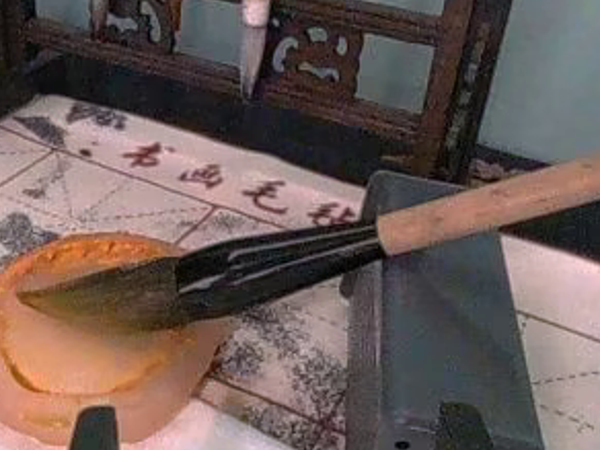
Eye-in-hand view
The grey block at pixel (436,362) appears at a camera distance of 0.232 meters.
The inkstone at pixel (93,362) appears at a camera distance of 0.286 meters.
The surface at (198,144) appears at a camera distance of 0.442 meters.
